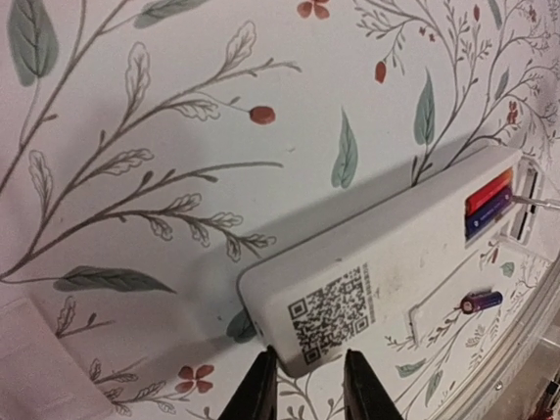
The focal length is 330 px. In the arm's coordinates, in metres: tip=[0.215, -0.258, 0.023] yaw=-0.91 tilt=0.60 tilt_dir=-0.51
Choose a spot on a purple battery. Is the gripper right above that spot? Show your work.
Purple battery: pixel (475, 303)
Going straight down, the gripper lands at: (308, 361)
Offset right in the image ~ 0.125 m
Offset up in the image ~ -0.031 m, after correcting for the viewing angle (in raw pixels, the point is above the landing spot)
Image right, in the arm's axes = (cos(yaw), sin(yaw)) = (cos(-0.91), sin(-0.91)) = (0.614, -0.790)
Image up, in the arm's axes = (-sin(yaw), cos(yaw)) = (0.790, 0.614)
Move = offset right * image right + offset up * image up = 0.125 * (0.614, -0.790) + (-0.031) * (0.790, 0.614) = (0.052, -0.118) m
Target = tip + move = (0.215, -0.258) + (0.052, -0.118) = (0.267, -0.376) m
Length of the move = sqrt(0.052**2 + (-0.118)**2) = 0.129 m
Lined up (within 0.02 m)? 0.129 >= 0.02, so no
